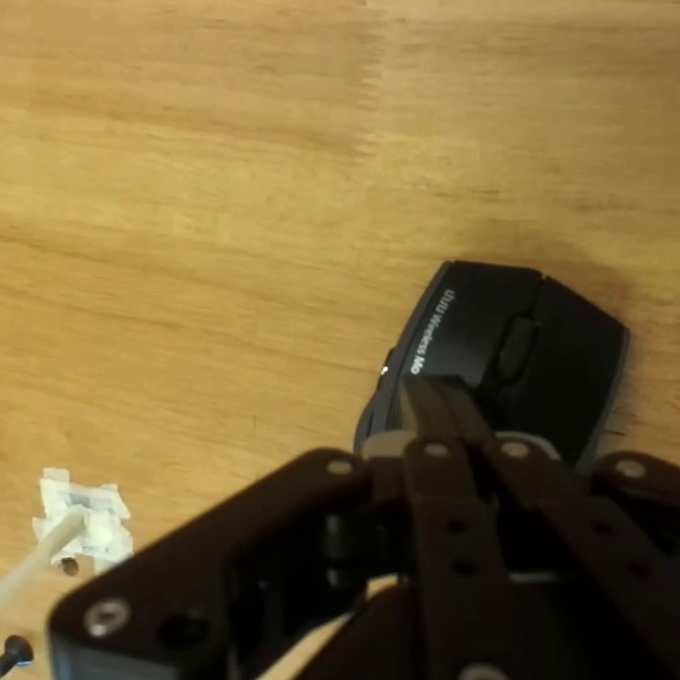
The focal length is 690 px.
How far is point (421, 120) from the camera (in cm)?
20.0
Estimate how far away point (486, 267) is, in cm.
19.2
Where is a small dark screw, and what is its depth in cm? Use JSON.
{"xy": [18, 650], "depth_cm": 8.0}
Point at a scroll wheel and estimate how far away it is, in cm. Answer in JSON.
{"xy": [521, 331], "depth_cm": 18.1}
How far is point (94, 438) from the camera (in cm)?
27.1
